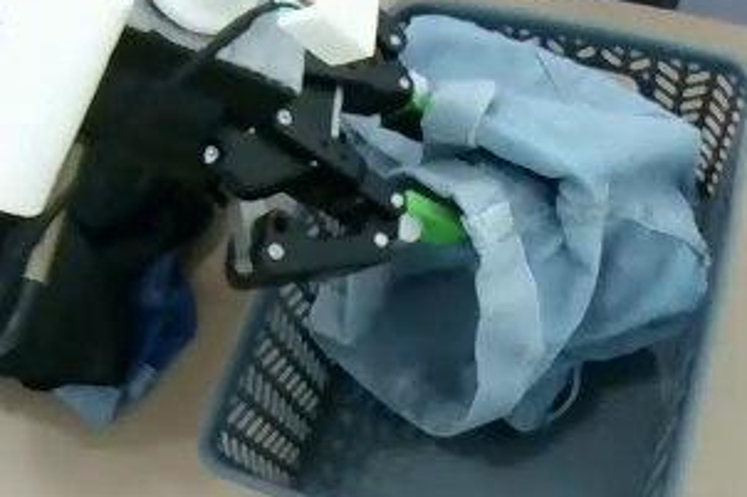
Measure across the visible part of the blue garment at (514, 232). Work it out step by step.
True size ≈ 21.5 cm
Edge pixels: (427, 432), (586, 69)
Size in the image = √((586 - 427)² + (432 - 69)²) = 396 px
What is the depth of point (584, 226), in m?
0.370
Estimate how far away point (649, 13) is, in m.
0.648
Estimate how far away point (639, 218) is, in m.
0.409
